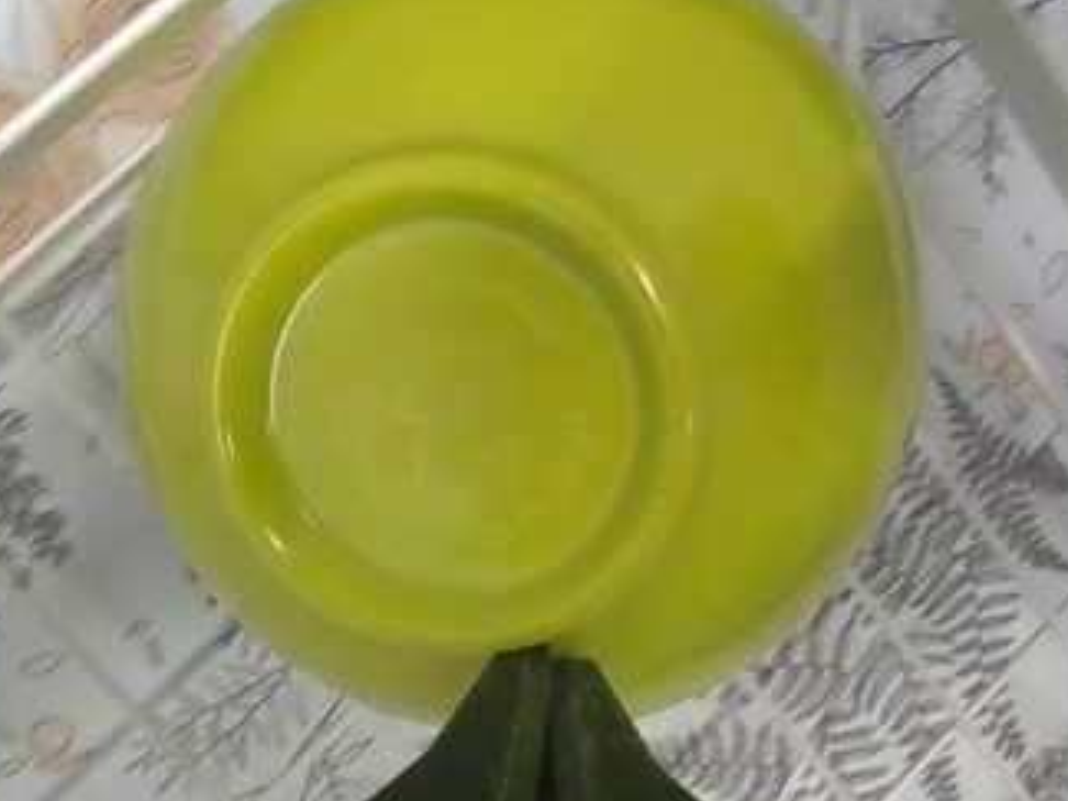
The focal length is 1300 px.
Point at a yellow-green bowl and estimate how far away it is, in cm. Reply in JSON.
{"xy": [525, 334], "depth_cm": 13.0}
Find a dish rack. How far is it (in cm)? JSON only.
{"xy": [921, 743], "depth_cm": 29.5}
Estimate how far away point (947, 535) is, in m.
0.291
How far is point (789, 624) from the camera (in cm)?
15.1
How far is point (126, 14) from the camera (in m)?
0.234
